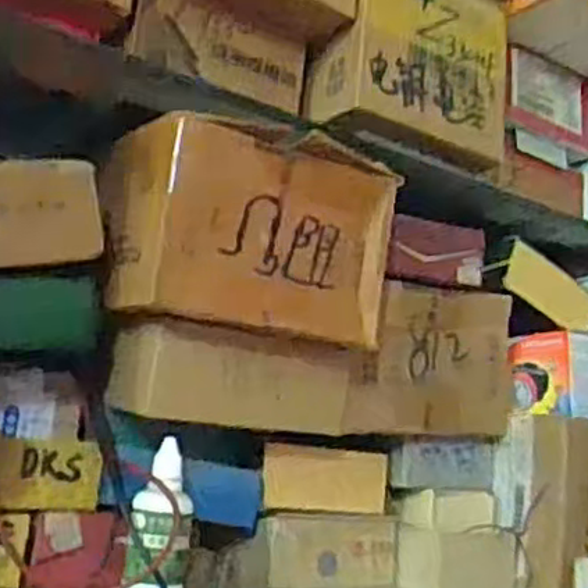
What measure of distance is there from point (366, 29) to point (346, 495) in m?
0.329

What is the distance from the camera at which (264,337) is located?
0.558 m

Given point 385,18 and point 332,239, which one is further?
point 385,18

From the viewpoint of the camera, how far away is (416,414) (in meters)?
0.657

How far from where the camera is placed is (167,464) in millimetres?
544

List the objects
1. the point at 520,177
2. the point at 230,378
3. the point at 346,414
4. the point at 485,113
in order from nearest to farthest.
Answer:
the point at 230,378 < the point at 346,414 < the point at 485,113 < the point at 520,177

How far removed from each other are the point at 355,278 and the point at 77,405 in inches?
7.82

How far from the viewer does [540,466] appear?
668mm

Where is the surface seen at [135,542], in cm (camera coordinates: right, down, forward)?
(-9.0, 14.2, 52.6)

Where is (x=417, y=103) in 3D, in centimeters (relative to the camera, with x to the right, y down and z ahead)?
(9.0, -13.8, 64.7)

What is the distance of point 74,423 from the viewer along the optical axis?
595 mm

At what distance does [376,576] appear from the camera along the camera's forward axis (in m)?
0.649

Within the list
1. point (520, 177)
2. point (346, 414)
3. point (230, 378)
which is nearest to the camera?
point (230, 378)

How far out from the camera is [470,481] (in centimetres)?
70.2

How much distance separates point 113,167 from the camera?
1.952ft

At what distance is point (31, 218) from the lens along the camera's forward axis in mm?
517

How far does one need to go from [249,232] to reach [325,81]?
167mm

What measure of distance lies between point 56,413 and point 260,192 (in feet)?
0.645

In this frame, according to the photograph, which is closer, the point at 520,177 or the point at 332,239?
the point at 332,239

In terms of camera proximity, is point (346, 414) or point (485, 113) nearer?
point (346, 414)

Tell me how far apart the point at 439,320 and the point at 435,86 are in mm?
173

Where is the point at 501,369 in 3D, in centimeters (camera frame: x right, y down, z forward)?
(16.3, 5.9, 70.1)

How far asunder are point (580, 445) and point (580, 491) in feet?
0.109
